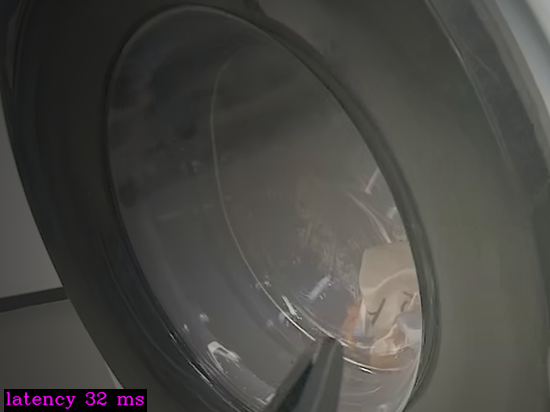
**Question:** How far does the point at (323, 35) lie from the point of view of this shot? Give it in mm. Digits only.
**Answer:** 220

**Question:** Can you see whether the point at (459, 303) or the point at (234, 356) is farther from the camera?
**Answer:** point at (234, 356)

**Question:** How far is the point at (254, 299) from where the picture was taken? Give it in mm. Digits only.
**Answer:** 475

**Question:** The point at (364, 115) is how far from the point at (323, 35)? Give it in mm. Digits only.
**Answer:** 34

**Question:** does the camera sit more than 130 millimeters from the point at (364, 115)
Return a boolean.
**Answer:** True

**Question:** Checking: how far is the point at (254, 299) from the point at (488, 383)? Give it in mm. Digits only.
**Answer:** 287

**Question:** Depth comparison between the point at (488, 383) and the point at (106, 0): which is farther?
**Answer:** point at (106, 0)

